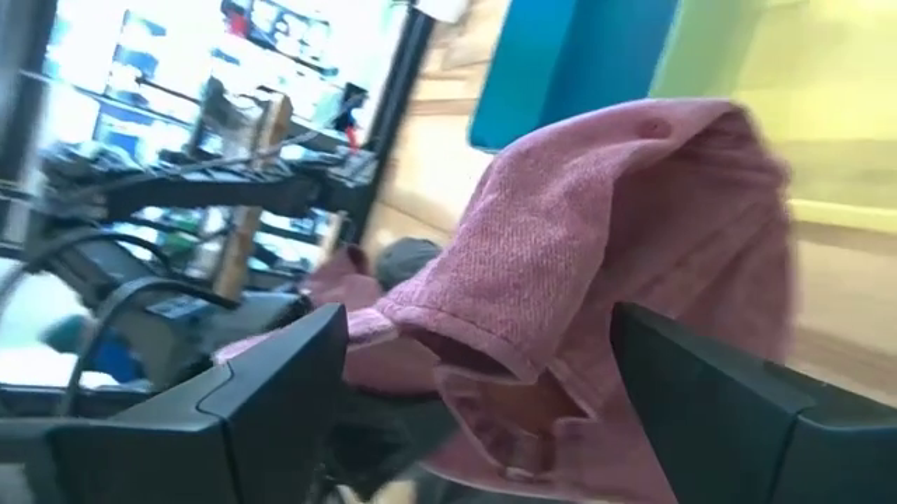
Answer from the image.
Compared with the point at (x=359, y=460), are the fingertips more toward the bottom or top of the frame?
top

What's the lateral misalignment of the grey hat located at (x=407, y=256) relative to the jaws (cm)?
5.6 left

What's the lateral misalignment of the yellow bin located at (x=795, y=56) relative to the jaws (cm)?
20.4 right

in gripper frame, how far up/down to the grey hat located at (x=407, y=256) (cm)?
12.0 down

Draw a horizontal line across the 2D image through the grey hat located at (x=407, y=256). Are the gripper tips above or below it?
below

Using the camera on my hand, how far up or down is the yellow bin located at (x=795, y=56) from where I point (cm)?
7.2 up

